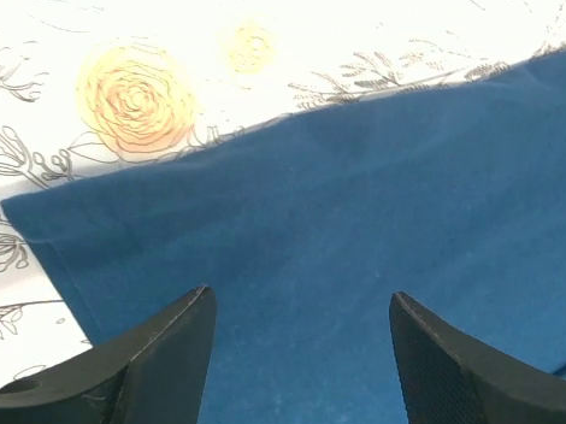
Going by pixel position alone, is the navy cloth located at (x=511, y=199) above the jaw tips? yes
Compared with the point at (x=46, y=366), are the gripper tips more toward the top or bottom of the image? top
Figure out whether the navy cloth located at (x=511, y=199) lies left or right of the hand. right
